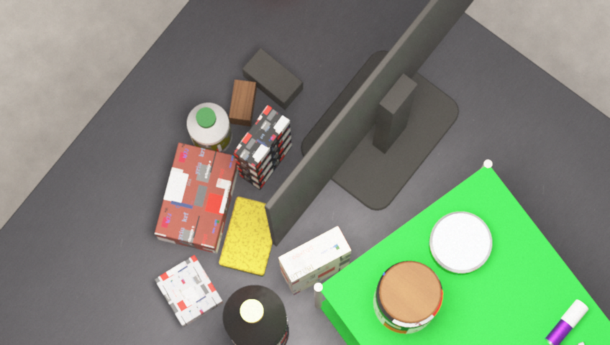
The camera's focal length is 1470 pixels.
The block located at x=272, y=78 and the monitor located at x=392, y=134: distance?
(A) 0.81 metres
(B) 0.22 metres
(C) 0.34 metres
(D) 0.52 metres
B

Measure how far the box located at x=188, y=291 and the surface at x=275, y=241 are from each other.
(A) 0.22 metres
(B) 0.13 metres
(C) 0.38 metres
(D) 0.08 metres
A

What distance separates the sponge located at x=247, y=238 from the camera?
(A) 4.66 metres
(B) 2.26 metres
B

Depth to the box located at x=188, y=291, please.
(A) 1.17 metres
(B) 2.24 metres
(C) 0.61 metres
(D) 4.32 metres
B

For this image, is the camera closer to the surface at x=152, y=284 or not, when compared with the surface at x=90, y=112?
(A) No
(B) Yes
B

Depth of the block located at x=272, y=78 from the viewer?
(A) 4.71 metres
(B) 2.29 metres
B

